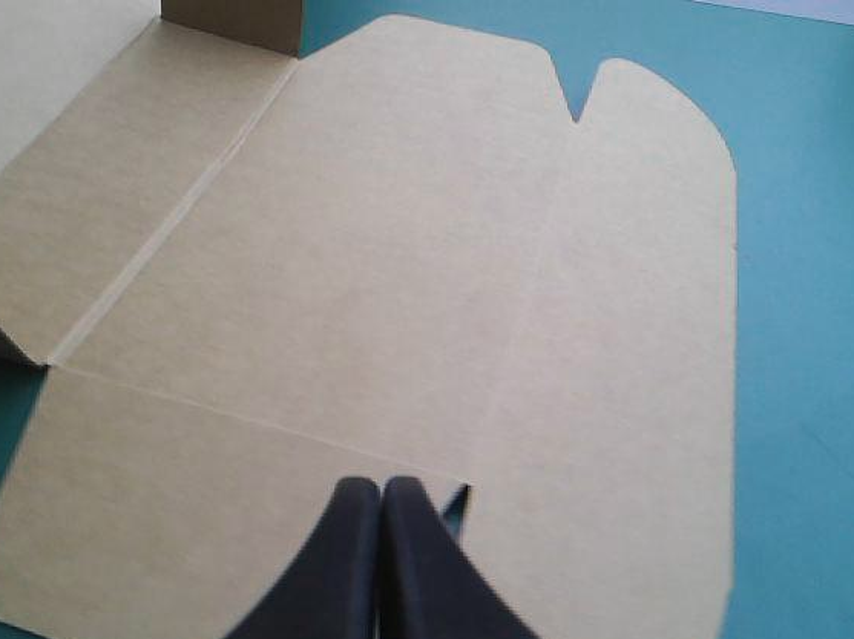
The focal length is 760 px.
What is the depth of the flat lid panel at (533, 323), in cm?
39.6
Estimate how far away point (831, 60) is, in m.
0.58
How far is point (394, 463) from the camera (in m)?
0.30
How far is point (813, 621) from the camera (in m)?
0.27
